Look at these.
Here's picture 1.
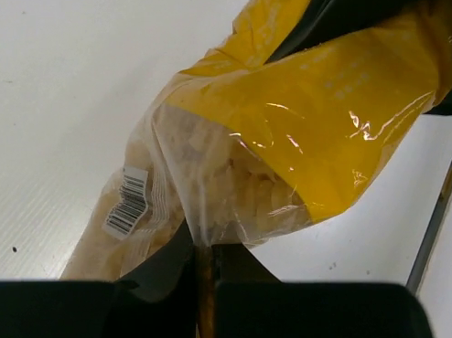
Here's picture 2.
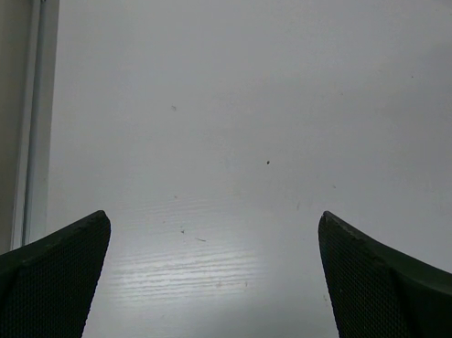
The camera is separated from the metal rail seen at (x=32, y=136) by 46.2 cm.
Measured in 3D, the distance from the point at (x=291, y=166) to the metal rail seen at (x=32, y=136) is 33.2 cm.
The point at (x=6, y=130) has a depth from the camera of 46.0 cm.
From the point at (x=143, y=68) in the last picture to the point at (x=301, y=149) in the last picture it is 23.0 cm.
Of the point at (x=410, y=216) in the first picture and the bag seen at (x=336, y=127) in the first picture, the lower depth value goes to the bag seen at (x=336, y=127) in the first picture.
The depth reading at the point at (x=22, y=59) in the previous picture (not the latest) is 29.9 cm.
